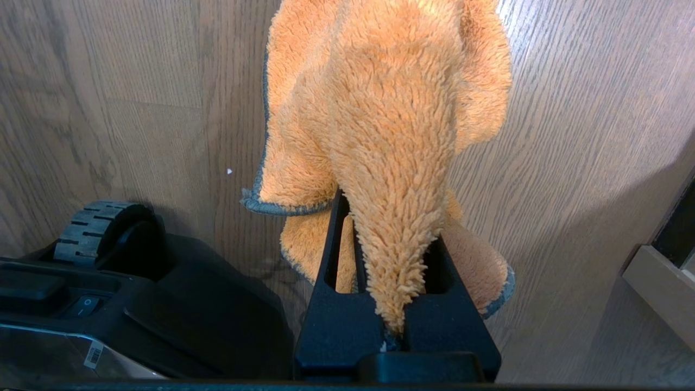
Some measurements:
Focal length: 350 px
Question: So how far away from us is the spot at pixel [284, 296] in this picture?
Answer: About 0.572 meters.

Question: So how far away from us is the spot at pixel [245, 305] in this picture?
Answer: About 0.494 meters.

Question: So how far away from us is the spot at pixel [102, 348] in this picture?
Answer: About 0.289 meters.

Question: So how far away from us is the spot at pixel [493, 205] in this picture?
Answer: About 0.483 meters.

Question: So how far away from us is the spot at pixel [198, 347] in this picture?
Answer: About 0.354 meters.

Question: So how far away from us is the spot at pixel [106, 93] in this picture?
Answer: About 0.448 meters.

